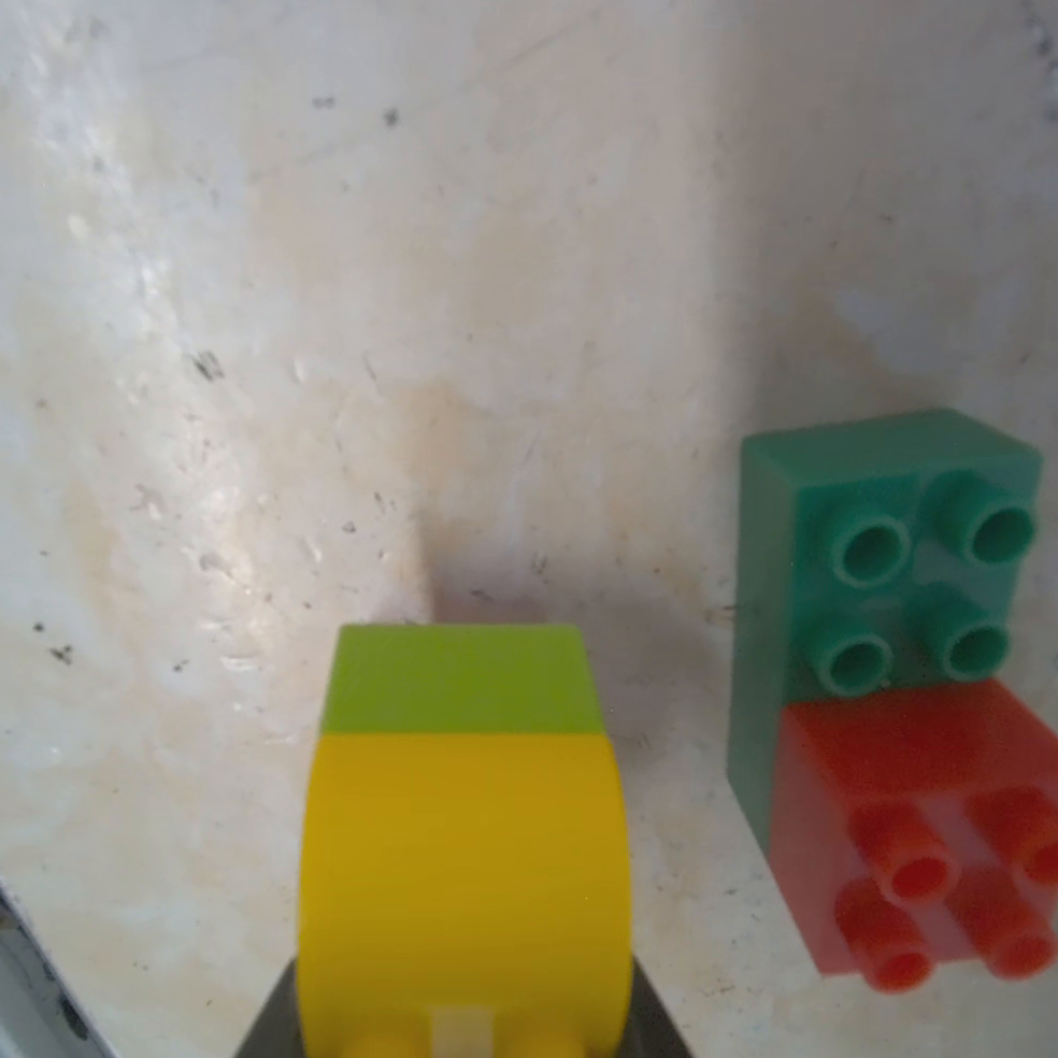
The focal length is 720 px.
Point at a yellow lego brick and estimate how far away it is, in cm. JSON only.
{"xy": [461, 843], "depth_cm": 7.2}
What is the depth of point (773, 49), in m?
0.09
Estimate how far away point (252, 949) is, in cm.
15.5
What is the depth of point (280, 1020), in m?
0.08
